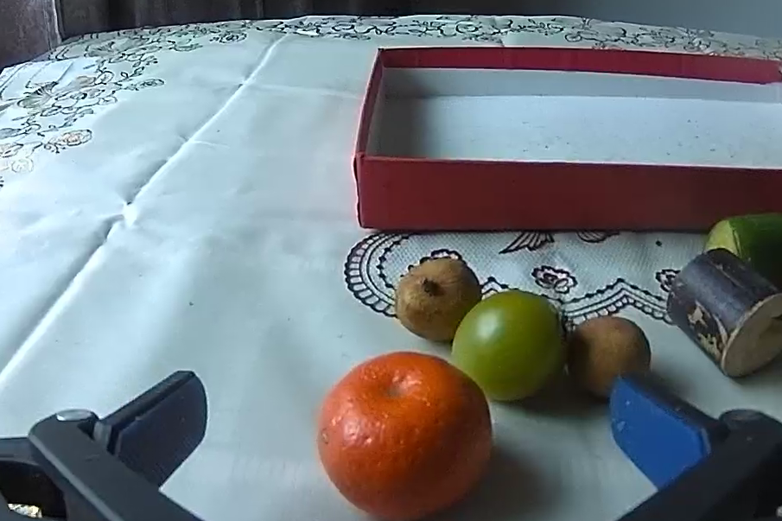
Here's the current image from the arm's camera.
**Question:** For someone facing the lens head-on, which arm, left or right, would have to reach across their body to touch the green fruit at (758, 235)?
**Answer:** Right.

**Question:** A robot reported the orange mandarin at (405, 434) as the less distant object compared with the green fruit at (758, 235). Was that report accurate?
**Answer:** Yes.

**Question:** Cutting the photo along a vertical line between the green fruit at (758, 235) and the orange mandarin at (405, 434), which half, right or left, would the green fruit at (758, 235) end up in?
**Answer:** Right.

